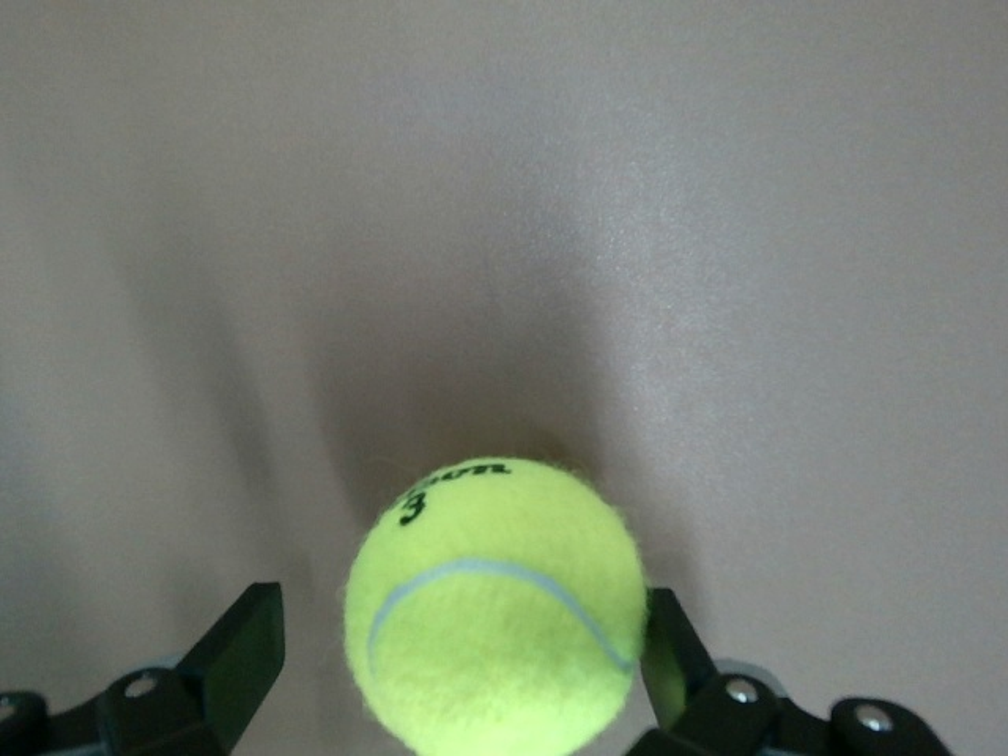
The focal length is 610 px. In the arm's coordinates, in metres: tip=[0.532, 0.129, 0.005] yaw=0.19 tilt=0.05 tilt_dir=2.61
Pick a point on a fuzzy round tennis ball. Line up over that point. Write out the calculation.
Fuzzy round tennis ball: pixel (496, 604)
Spot straight below the gripper: (467, 602)
Gap right in the picture ≈ 0.010 m
Gap up in the picture ≈ 0.019 m
Picture right, in the arm's axes = (cos(yaw), sin(yaw)) = (cos(0.19), sin(0.19)) = (0.982, 0.189)
Picture up, in the arm's axes = (-sin(yaw), cos(yaw)) = (-0.189, 0.982)
Move = gap right × picture right + gap up × picture up = 0.010 × (0.982, 0.189) + 0.019 × (-0.189, 0.982) = (0.006, 0.021) m
Target = tip + move = (0.532, 0.129) + (0.006, 0.021) = (0.538, 0.150) m
Distance to move = √(0.006² + 0.021²) = 0.022 m
Lined up before the move (within 0.02 m)? 0.022 ≥ 0.02, so no
